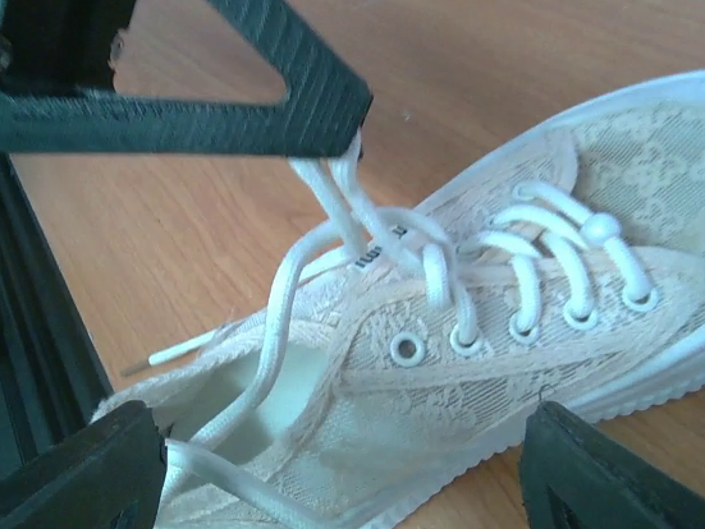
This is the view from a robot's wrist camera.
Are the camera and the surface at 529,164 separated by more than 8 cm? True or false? true
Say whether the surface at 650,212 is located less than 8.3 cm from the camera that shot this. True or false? false
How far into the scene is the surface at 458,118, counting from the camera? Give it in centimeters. about 24.5 cm
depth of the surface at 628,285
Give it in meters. about 0.134 m
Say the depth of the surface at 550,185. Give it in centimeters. about 15.7 cm
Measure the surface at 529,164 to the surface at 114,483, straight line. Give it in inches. about 5.8 in
